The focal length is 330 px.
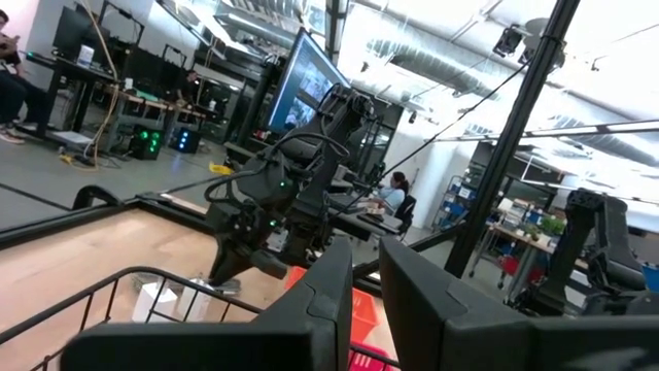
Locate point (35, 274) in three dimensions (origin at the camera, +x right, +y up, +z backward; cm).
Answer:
(-35.1, -10.1, -39.0)

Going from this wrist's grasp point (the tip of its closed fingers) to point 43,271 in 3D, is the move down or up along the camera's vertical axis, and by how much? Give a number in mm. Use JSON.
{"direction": "down", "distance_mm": 82}

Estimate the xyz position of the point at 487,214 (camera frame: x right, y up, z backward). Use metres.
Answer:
(0.351, -0.058, -0.749)

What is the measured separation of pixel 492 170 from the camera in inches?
29.01

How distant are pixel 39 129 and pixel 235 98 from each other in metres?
2.298

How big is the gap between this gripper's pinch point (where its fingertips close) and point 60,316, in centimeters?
39.0

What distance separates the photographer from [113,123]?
3638 millimetres

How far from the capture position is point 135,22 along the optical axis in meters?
4.029

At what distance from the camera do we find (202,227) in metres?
0.741

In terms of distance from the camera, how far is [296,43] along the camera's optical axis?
53.66 inches

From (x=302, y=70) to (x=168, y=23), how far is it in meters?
3.904

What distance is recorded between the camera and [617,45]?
3.189m

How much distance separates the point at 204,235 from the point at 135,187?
9.671 feet

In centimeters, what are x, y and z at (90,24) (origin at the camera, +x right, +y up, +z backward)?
(-249.6, 169.9, -340.0)

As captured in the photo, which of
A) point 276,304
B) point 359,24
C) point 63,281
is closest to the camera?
point 276,304

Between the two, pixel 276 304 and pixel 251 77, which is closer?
pixel 276 304

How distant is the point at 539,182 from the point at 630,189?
113.3 centimetres

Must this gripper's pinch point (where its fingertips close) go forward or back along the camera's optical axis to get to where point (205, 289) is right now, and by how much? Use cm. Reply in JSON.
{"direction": "forward", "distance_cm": 18.4}

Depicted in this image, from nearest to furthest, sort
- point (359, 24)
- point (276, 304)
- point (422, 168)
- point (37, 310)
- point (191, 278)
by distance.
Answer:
point (276, 304) → point (37, 310) → point (191, 278) → point (359, 24) → point (422, 168)

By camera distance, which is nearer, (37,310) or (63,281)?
(37,310)

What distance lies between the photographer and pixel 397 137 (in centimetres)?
488.5

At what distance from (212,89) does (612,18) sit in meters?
4.599

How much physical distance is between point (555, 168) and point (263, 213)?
17.980 feet

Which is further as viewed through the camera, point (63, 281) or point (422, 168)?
point (422, 168)

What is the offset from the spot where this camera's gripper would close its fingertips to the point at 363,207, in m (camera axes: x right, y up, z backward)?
(0.132, -0.064, -1.377)

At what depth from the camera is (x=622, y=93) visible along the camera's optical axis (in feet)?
12.115

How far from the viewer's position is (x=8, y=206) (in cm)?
202.6
